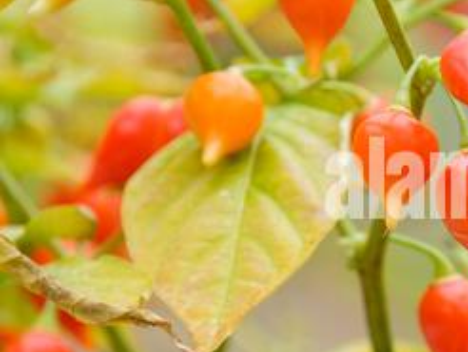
- What is the Euclidean distance between the green leaf located at (231, 219) and point (10, 120)? Report lengths in m. A rough figure will do.
- It's about 0.12 meters.
- which one closer to camera, point (10, 120) or point (436, 303)?
- Pretty sure it's point (436, 303).
- I want to know how far the green leaf located at (231, 219) is from the camera. Report lengths in m. A rough figure will do.
- Its depth is about 0.43 meters.
- What's the camera depth reading for point (244, 113)? Report lengths in m. A rough figure will do.
- About 0.42 meters.
- Along the viewing direction, how far away is point (248, 261)? Report lengths in m. A rough figure will do.
- Roughly 0.41 meters.
- Could you work out the distance between point (244, 113) and point (436, 303)? Report lengths in m. A rough figure will do.
- Roughly 0.05 meters.
